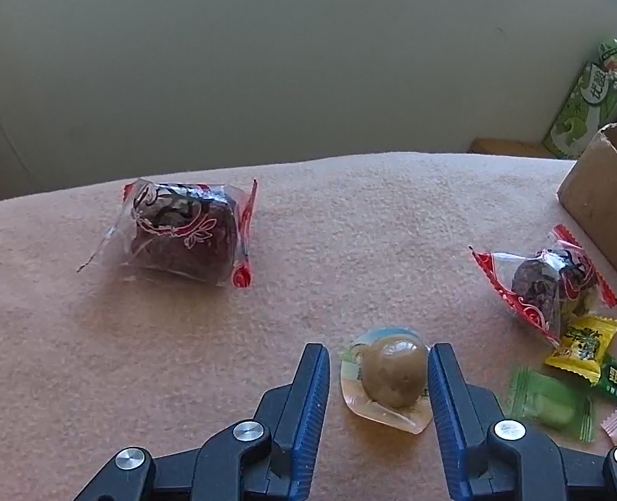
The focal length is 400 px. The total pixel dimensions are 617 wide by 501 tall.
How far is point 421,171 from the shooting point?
0.229 metres

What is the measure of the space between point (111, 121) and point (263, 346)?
53.5 cm

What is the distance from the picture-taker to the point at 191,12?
1.482 ft

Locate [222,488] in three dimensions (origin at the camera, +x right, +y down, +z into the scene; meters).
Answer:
(-0.018, 0.045, 0.065)

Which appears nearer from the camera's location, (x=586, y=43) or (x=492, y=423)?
(x=492, y=423)

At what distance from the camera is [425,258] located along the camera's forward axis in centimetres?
18.8

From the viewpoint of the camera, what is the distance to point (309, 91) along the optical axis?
600 mm

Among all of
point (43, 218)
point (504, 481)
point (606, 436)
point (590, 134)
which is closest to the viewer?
point (504, 481)

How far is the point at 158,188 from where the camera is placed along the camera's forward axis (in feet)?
0.488

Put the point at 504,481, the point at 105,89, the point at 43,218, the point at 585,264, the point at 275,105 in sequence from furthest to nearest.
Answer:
the point at 275,105 → the point at 105,89 → the point at 43,218 → the point at 585,264 → the point at 504,481

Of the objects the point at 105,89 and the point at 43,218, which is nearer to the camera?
the point at 43,218

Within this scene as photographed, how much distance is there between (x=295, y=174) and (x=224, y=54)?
1.296ft

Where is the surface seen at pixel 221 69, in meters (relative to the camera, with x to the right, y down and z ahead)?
(-0.135, -0.259, 0.531)

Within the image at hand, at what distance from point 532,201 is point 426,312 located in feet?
0.415

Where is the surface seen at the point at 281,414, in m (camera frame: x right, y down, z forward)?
(-0.008, 0.039, 0.090)

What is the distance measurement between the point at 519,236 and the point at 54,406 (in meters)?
0.242

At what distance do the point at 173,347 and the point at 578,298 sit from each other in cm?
18.1

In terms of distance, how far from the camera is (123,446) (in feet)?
0.383

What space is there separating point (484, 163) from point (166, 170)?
53.5 cm

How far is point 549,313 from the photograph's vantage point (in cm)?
14.3

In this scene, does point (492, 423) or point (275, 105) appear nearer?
point (492, 423)

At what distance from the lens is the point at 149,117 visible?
0.556 m

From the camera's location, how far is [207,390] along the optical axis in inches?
5.34
